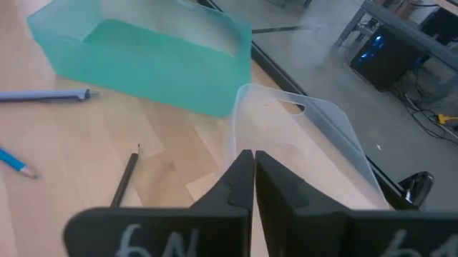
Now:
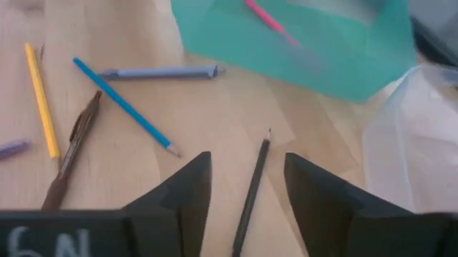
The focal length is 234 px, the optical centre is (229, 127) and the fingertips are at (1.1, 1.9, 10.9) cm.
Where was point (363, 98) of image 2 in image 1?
[224, 112]
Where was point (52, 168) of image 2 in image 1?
out of view
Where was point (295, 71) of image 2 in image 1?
[164, 92]
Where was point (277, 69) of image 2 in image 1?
[148, 91]
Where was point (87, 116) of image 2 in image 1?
out of view
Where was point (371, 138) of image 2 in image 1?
[225, 143]
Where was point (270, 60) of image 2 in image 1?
[140, 83]
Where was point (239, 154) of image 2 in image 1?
[105, 169]
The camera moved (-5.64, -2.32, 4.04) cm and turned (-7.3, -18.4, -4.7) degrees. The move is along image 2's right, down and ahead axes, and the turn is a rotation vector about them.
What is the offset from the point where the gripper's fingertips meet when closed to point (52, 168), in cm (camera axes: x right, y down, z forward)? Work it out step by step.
Same point in image 1: out of view, so can't triangulate
Depth ≈ 20.7 cm
Right of the camera = (x - centre x) · depth / focal length = (52 - 229) · 20.7 / 234 = -15.7 cm
Down from the camera = (y - centre y) · depth / focal length = (168 - 127) · 20.7 / 234 = 3.6 cm
Offset = (right, down, depth) - fingertips = (-15.7, 3.6, 20.7) - (1.1, 1.9, 10.9) = (-16.8, 1.7, 9.8) cm
Between the fingers? no
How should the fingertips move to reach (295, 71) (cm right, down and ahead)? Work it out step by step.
Same point in image 1: (164, 92)
Lens distortion: small
With the camera's turn undone = (164, 92) rotated by (7.3, 18.4, 4.7) degrees = (244, 60)
Shift in x = 244 - 295 = -51 px
Pixels from centre = 244 - 229 = 15 px
Depth = (focal length · move right - pixels from centre · move ahead) / shift = (234 · (-5.64) - 15 · 4.04) / (-51) = (-1319.76 - 60.6) / (-51) = -1380.36 / (-51) = 27.1 cm
Right of the camera = (x - centre x) · depth / focal length = (295 - 229) · 27.1 / 234 = 7.6 cm
Down from the camera = (y - centre y) · depth / focal length = (71 - 127) · 27.1 / 234 = -6.5 cm
Offset = (right, down, depth) - fingertips = (7.6, -6.5, 27.1) - (1.1, 1.9, 10.9) = (6.5, -8.4, 16.2) cm
Between the fingers? no
